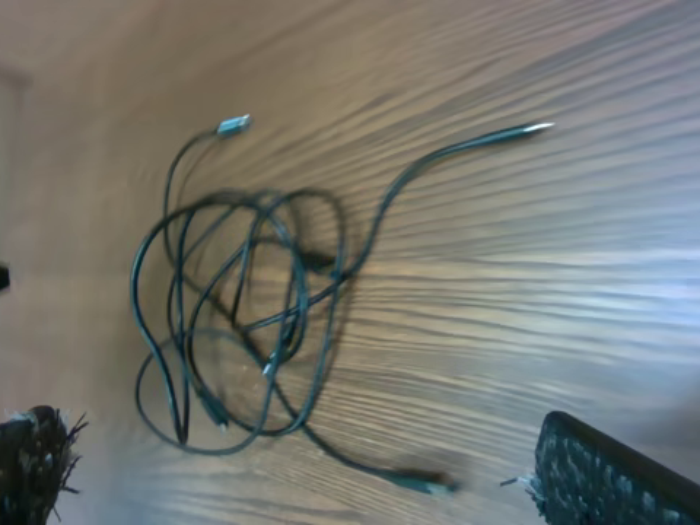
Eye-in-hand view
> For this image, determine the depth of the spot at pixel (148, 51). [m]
about 0.557 m
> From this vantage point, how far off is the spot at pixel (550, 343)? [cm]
about 25.1 cm
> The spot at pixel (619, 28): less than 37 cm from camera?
yes
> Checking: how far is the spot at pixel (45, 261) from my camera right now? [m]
about 0.681 m
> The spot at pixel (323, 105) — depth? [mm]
about 369 mm
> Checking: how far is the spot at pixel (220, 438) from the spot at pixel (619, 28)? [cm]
about 39.0 cm
